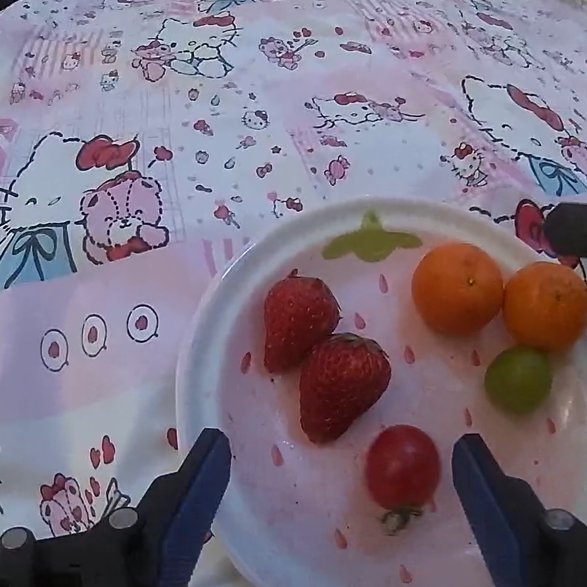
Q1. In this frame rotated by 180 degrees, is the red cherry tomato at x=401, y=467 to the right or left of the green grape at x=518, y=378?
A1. right

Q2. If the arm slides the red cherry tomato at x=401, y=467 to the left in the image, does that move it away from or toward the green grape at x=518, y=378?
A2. away from

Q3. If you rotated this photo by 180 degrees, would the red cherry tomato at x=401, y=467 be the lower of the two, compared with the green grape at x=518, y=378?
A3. no

